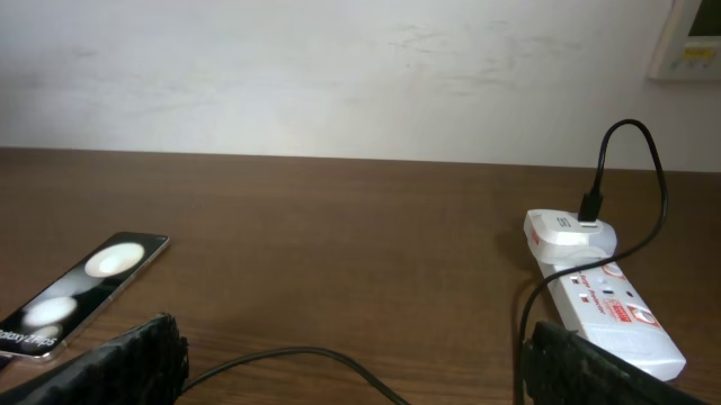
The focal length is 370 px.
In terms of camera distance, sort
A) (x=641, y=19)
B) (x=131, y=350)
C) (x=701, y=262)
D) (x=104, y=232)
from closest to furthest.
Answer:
(x=131, y=350) < (x=701, y=262) < (x=104, y=232) < (x=641, y=19)

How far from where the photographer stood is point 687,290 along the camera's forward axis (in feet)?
1.126

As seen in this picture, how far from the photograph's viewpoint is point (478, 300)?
0.337m

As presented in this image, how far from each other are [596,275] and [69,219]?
612mm

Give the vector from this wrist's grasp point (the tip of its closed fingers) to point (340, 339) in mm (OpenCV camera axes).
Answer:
(-13, 79, 208)

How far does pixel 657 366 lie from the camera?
24.9cm

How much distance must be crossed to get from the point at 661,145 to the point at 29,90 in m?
1.063

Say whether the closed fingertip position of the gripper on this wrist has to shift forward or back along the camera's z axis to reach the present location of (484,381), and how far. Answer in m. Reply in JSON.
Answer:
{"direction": "forward", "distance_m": 0.171}

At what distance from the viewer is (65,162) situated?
641 millimetres

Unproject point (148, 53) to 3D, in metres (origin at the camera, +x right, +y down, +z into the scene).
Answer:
(-0.340, -0.240, 0.589)

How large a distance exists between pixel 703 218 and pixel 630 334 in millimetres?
305

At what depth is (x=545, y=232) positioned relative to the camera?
13.23 inches

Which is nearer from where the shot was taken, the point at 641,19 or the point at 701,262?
the point at 701,262

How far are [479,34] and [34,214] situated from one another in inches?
25.94

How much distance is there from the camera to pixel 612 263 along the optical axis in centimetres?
34.5

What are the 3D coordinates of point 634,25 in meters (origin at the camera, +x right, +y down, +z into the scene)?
(0.372, -0.236, 0.485)

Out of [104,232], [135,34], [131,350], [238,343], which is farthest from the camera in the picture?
[135,34]

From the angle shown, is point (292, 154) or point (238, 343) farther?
point (292, 154)

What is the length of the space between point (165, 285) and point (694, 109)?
73.4 centimetres

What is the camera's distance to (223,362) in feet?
0.930

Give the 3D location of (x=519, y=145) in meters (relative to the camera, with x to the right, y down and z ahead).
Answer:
(0.261, -0.089, 0.586)

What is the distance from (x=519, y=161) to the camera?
1.963 ft

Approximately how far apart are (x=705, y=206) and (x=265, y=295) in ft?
1.877

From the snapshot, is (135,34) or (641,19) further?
(135,34)

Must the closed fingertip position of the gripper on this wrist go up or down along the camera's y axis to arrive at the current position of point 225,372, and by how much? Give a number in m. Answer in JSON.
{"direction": "down", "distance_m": 0.095}

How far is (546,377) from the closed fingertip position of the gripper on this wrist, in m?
0.047

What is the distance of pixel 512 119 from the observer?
0.567 m
